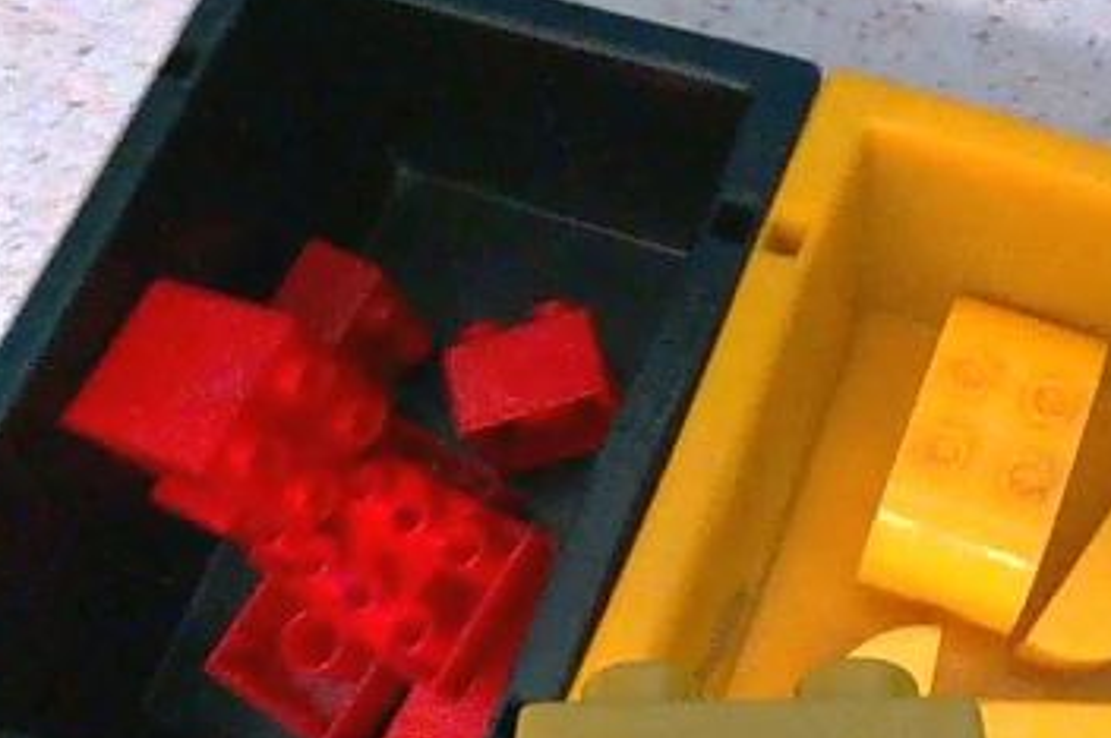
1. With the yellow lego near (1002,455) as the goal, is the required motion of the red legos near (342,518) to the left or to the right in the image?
Right
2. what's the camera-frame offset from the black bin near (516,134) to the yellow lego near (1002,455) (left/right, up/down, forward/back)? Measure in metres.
0.097 metres to the right, 0.068 metres down, 0.035 metres back
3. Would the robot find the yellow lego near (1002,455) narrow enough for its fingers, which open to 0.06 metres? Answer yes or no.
Yes
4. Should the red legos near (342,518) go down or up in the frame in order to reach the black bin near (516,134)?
Up
